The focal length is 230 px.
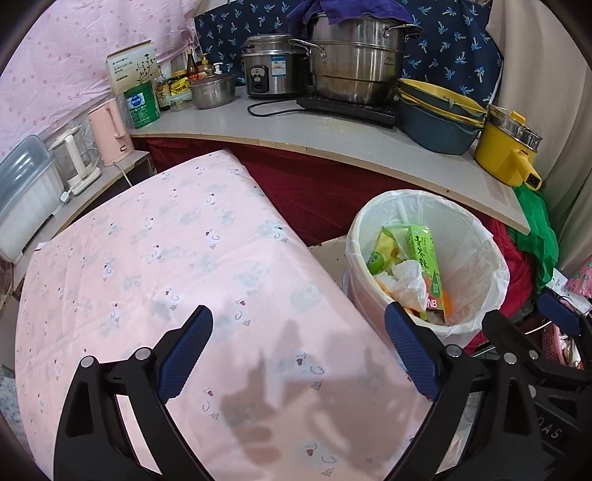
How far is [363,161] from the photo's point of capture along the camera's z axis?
1.252 feet

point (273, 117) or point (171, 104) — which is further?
point (171, 104)

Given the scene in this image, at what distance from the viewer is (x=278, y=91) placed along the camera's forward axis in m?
0.665

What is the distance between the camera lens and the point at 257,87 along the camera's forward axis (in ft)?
2.147

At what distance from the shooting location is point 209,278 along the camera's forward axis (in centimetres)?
25.7

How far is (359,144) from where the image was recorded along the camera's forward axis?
429 millimetres

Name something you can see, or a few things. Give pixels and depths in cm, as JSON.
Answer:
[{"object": "pink-covered bench", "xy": [178, 259], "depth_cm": 27.9}]

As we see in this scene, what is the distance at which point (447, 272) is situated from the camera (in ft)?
1.194

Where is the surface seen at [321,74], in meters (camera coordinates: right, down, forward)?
(0.066, -0.441, 0.490)

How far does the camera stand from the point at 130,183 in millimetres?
563

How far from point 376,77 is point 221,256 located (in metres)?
0.553

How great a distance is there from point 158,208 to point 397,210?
1.385ft

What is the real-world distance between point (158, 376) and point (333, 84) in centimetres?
64.9

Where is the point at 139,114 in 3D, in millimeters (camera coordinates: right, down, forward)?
(-624, -499, 640)

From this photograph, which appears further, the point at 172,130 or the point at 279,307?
the point at 172,130

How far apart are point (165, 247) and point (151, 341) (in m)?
0.143

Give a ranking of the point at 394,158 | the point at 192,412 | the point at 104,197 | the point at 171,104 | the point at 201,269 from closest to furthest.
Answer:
the point at 192,412, the point at 201,269, the point at 394,158, the point at 104,197, the point at 171,104

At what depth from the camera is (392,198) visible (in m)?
0.339
